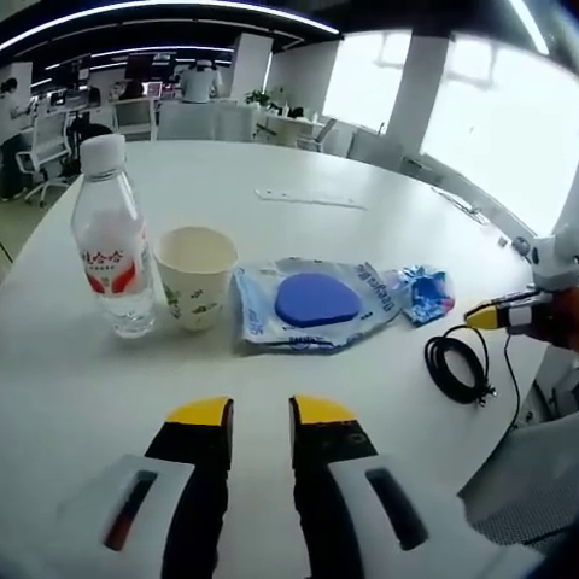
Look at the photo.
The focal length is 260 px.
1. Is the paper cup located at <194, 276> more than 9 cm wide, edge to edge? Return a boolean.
False
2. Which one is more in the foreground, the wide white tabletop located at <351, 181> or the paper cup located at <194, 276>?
The paper cup
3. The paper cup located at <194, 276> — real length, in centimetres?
9.0 cm
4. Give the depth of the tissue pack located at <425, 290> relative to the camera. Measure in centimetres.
34.6 cm
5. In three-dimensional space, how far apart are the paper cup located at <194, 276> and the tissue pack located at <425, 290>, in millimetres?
349 mm
